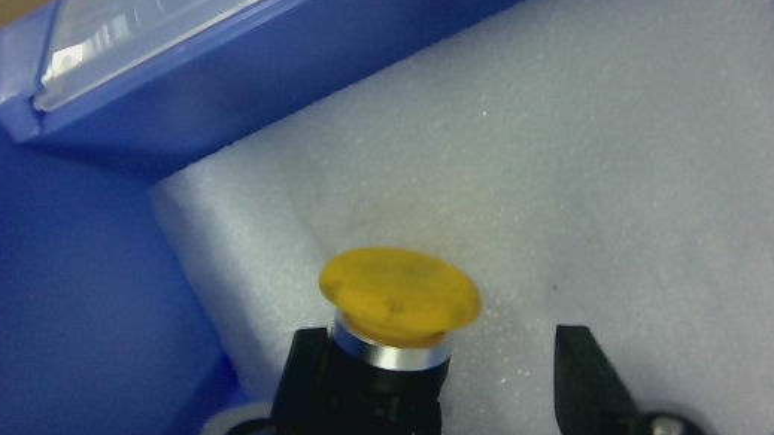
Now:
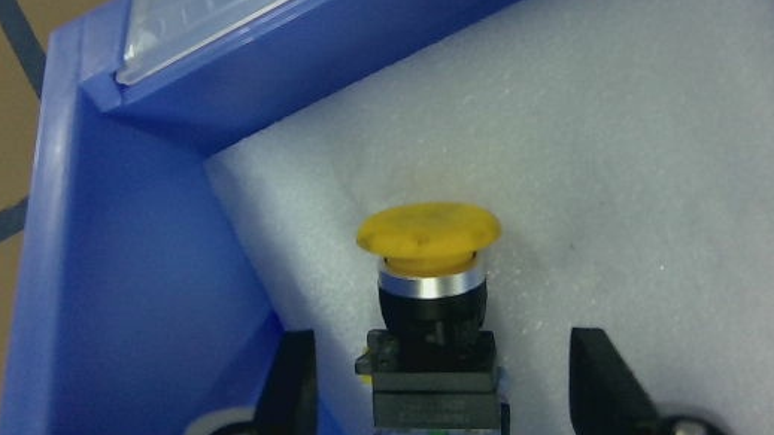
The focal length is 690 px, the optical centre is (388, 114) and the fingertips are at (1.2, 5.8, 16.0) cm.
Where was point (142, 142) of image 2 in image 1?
[68, 173]
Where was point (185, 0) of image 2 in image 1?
[120, 11]
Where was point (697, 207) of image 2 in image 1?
[694, 245]
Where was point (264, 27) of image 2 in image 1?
[205, 45]
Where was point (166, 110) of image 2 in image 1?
[95, 138]
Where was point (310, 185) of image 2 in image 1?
[265, 217]
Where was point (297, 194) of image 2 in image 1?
[250, 227]
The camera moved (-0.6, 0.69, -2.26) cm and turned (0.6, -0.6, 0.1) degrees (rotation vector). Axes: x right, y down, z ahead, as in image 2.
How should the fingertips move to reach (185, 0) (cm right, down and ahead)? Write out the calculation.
Match in image 1: (120, 11)
Lens distortion: small
Without the rotation = (120, 11) rotated by (-0.6, 0.6, -0.1) degrees = (129, 19)
Disparity in x = 129 − 185 = -56 px
Pixels from centre = 129 − 388 = -259 px
Depth = (focal length × move right − pixels from centre × move ahead) / disparity = (690 × (-0.6) − (-259) × (-2.26)) / (-56) = (-414 − 585.34) / (-56) = -999.34 / (-56) = 17.8 cm
Right of the camera = (x − centre x) × depth / focal length = (185 − 388) × 17.8 / 690 = -5.2 cm
Down from the camera = (y − centre y) × depth / focal length = (0 − 114) × 17.8 / 690 = -2.9 cm
Offset = (right, down, depth) − fingertips = (-5.2, -2.9, 17.8) − (1.2, 5.8, 16.0) = (-6.4, -8.7, 1.8) cm
Would the fingertips close on that exact spot? no
